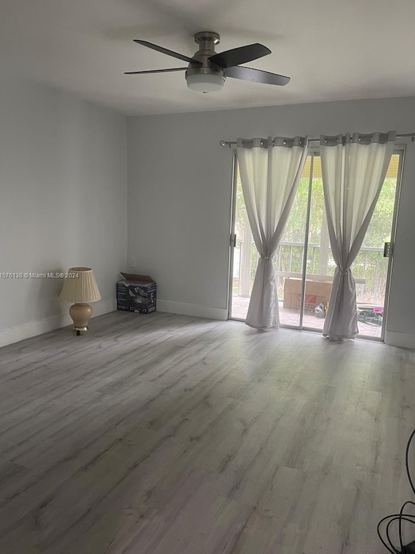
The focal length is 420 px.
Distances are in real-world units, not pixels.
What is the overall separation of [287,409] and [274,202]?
2.48 meters

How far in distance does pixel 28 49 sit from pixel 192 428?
9.74ft

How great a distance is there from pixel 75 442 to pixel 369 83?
3680 millimetres

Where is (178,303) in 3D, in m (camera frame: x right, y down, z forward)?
(-0.39, 0.35, 5.49)

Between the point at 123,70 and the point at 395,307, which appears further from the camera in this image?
the point at 395,307

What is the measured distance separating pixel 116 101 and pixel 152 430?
354cm

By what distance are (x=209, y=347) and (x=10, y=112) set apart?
2906 mm

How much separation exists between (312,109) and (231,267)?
1994 mm

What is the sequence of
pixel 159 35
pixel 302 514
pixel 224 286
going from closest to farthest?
pixel 302 514, pixel 159 35, pixel 224 286

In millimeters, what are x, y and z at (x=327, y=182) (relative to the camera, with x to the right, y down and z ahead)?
(1275, -1000, 4419)

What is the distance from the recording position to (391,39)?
8.84 feet

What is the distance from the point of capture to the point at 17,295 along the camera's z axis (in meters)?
4.11

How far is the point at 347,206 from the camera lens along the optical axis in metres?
4.35

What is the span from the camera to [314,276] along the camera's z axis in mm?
4754

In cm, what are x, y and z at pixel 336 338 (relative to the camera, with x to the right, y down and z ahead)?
(139, 66, 449)

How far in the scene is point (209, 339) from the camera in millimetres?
4470

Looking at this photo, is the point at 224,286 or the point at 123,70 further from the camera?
the point at 224,286

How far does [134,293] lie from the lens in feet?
17.7

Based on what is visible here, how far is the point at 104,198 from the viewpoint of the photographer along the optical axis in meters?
5.17

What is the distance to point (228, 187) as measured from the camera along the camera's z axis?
4.98m

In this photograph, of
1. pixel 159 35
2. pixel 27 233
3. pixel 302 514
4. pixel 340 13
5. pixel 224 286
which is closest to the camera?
pixel 302 514

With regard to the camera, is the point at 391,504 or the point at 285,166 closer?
the point at 391,504

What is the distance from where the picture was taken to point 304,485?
7.17 ft
